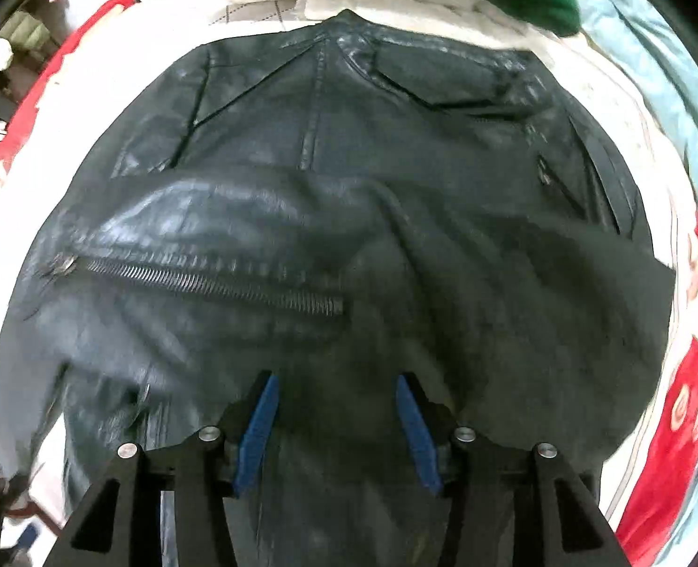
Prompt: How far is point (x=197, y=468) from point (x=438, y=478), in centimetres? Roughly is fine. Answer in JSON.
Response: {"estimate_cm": 6}

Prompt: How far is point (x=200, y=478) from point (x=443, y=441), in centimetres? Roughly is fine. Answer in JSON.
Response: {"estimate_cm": 6}

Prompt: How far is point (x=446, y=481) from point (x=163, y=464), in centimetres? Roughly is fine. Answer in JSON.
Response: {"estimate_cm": 7}

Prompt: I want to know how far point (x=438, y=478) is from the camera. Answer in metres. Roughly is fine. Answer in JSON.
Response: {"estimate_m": 0.06}

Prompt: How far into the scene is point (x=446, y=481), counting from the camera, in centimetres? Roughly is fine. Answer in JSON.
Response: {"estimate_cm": 6}

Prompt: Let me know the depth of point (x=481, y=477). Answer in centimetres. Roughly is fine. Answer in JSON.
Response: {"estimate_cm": 5}

